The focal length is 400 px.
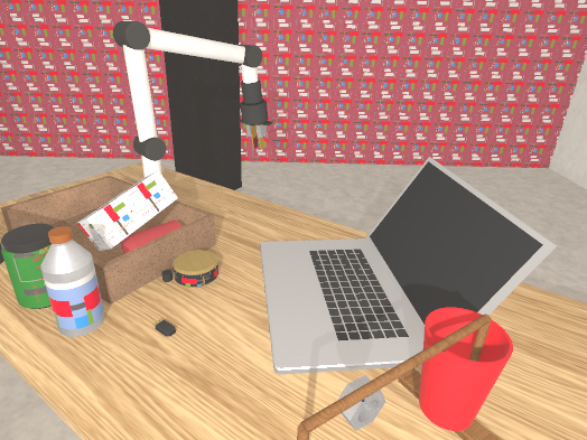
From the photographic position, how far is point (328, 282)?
0.748m

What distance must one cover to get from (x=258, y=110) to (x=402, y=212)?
1.844 ft

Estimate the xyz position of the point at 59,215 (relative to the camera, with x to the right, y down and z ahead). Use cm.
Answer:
(-56.1, -1.1, 93.8)

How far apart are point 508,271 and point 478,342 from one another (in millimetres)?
152

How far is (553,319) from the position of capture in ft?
2.299

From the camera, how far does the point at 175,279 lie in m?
0.744

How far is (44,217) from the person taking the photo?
0.908 meters

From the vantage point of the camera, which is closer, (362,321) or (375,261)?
(362,321)

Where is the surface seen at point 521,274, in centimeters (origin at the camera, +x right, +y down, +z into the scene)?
(29.9, 7.2, 53.9)

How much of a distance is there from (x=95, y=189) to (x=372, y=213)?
6.235 ft

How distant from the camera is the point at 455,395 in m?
0.426

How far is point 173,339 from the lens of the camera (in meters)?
0.616

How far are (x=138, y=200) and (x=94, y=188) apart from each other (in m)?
0.305

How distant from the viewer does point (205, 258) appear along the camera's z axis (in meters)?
0.764

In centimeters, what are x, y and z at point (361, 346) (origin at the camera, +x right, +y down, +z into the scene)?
(10.1, 18.9, 60.6)

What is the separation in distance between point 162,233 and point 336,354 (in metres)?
0.423

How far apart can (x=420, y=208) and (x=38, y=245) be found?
674mm

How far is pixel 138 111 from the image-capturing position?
93.5 centimetres

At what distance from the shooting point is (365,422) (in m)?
0.371
